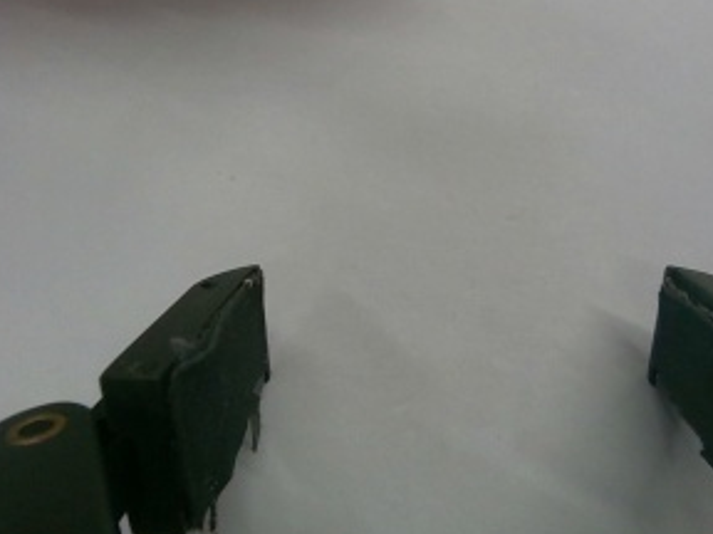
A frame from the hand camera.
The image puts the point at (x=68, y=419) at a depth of six centimetres.
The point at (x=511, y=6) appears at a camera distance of seventeen centimetres.
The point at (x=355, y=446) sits eleven centimetres from the camera.
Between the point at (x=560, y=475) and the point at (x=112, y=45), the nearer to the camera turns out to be the point at (x=560, y=475).
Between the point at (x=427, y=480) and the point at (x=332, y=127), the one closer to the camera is the point at (x=427, y=480).
